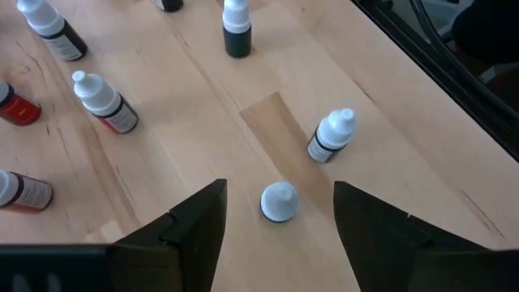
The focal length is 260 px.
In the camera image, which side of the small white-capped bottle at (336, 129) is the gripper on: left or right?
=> left
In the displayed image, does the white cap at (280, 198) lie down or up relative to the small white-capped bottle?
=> down
